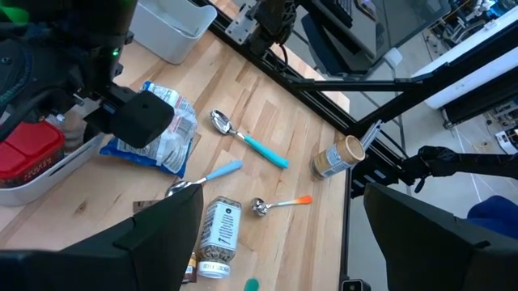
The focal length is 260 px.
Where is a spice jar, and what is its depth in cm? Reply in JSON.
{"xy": [344, 154], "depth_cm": 54.1}
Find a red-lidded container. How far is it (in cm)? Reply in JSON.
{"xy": [31, 149], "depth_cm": 25.0}
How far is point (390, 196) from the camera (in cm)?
9.0
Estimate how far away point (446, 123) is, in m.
4.074
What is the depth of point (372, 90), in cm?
64.1
